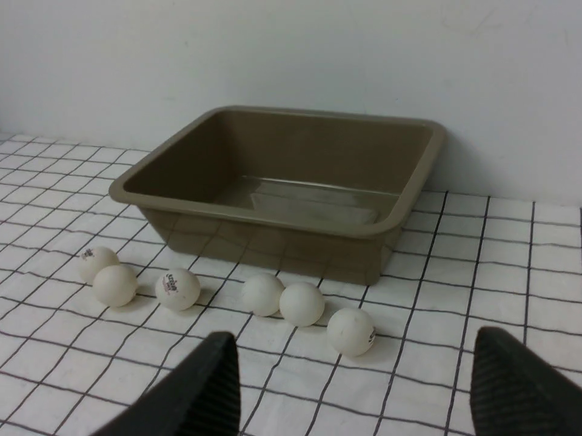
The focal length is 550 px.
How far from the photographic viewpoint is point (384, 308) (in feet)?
1.421

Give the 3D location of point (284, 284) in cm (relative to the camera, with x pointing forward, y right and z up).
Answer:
(46.5, -0.5, -5.6)

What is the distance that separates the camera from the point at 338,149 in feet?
1.892

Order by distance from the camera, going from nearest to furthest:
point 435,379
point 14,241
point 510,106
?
1. point 435,379
2. point 510,106
3. point 14,241

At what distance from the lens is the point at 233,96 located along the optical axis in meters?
0.637

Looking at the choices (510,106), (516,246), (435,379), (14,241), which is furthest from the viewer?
(14,241)

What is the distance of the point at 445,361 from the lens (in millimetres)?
387

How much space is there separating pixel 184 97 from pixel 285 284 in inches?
12.11

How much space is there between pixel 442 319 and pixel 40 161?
0.503 metres

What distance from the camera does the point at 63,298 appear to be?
0.486m

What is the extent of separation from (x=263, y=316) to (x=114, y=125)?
41.3 cm

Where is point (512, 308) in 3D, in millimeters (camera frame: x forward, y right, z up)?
(417, 173, -71)

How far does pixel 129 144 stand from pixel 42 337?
0.330m

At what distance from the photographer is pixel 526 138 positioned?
0.524 m

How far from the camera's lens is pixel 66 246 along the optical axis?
21.34 inches

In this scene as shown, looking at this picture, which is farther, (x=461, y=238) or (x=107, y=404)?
(x=461, y=238)

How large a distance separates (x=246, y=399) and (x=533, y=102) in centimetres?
36.9

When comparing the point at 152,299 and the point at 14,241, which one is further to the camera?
the point at 14,241

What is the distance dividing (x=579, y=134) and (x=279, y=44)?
0.310 m

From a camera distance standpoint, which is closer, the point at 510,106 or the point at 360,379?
the point at 360,379

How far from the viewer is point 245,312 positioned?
44.8 cm

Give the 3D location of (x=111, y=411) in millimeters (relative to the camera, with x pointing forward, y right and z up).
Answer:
(392, -124, -135)

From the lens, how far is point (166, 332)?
1.449 ft
